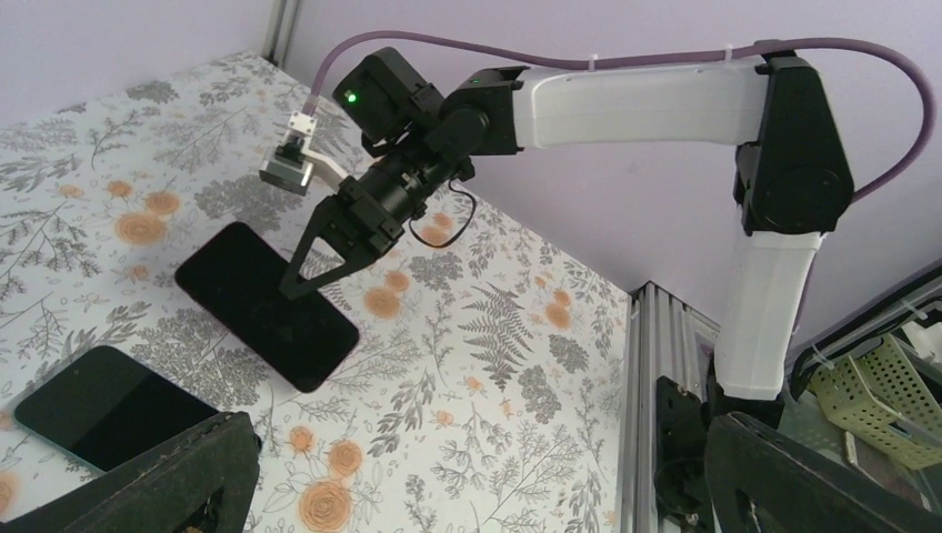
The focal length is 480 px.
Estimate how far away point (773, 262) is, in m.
0.39
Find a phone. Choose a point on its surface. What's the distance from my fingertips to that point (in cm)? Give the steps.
Where the fingertips would meet: at (482, 439), depth ≈ 9.5 cm
Phone: at (299, 332), depth ≈ 40.9 cm
Forward = object depth - fingertip depth = 40.9 - 9.5 = 31.4 cm
Right of the fingertips ≈ -15.0 cm
Down from the fingertips ≈ 2.3 cm
Total distance = sqrt(forward^2 + right^2 + down^2) = sqrt(31.4^2 + (-15.0)^2 + 2.3^2) = 34.9 cm
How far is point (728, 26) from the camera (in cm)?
59.7
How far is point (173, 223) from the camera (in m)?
0.47
